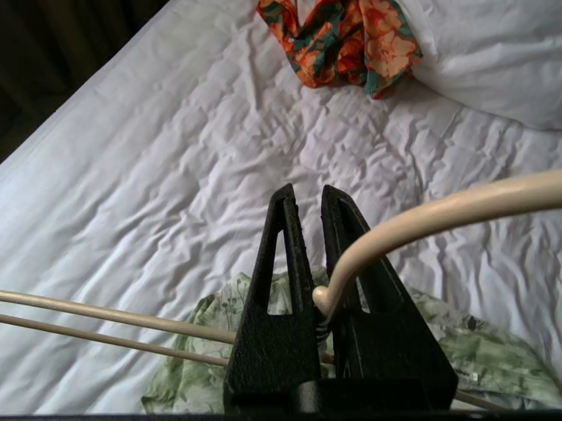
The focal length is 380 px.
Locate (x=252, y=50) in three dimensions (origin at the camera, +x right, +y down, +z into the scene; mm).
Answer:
(-61, -343, 805)

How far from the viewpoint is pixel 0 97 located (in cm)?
139.8

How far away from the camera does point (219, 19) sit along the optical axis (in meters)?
0.84

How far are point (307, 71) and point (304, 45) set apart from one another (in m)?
0.06

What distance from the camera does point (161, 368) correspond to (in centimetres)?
53.6

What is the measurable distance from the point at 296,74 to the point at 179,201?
0.36 m

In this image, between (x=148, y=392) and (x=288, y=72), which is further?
(x=288, y=72)

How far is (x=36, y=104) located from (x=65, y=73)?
0.16 meters

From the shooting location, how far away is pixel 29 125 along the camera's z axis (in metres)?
1.44

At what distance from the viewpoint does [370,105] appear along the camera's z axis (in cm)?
76.3

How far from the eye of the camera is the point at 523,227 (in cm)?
65.3

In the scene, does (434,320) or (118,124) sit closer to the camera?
(434,320)

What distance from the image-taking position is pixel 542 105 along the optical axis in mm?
694

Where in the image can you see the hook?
[491,202]

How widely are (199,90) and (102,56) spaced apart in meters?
0.87

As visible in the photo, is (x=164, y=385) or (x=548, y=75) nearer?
(x=164, y=385)

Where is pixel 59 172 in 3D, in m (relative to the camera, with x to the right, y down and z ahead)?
(-0.395, -0.068, 0.667)

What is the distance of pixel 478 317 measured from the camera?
23.05 inches
